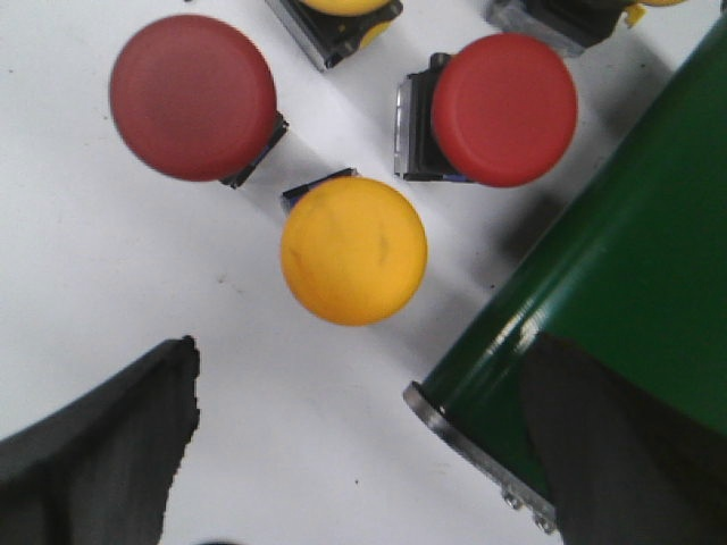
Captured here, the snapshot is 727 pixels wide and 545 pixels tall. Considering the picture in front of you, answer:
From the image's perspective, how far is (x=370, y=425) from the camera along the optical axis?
22.6cm

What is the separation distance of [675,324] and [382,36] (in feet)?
0.454

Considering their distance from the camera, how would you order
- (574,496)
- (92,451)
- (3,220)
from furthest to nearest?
(3,220) → (574,496) → (92,451)

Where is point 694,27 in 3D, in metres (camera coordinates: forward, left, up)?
(0.223, -0.131, 0.087)

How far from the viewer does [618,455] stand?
0.270ft

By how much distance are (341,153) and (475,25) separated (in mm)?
71

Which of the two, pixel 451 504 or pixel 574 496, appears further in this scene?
pixel 451 504

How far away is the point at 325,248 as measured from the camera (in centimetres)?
14.0

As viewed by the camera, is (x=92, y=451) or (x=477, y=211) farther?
(x=477, y=211)

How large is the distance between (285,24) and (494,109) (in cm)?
9.3

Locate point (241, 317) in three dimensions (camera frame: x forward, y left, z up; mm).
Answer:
(213, 47, -27)

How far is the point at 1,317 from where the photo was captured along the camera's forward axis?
0.201 metres

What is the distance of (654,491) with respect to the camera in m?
0.072

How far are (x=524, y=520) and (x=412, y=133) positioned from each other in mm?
174

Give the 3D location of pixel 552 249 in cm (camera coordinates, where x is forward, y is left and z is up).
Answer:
(16.0, -5.4, -0.1)

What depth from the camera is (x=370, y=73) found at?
0.210 meters

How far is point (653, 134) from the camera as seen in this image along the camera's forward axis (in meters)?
0.159

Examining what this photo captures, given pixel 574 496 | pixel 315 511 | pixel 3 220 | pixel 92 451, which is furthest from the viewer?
pixel 315 511

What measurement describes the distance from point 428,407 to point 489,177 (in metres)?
0.066

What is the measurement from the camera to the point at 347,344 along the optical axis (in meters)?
0.221

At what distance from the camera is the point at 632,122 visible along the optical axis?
0.736 feet

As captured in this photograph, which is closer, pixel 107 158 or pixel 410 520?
pixel 107 158

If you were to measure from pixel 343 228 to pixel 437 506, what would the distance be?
0.152 meters
